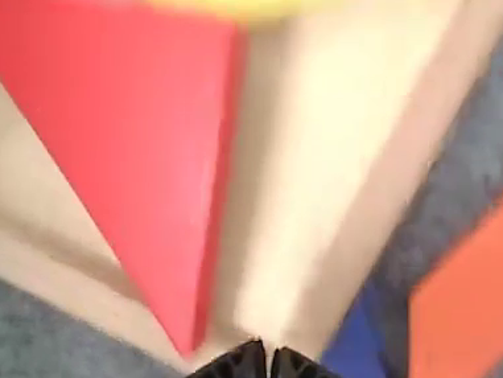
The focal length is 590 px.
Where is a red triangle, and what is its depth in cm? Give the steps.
Position in the image: (123, 82)
Edge pixels: (55, 158), (240, 35)
Apparent span = √((240 - 55)² + (158 - 35)²) = 222 px
True span ≈ 4.7 cm
Distance from the camera = focal length · true span / apparent span = 590 · 4.7 / 222 = 12.5 cm
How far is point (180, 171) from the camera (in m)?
0.126
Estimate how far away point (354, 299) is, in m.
0.136
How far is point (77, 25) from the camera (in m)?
0.123
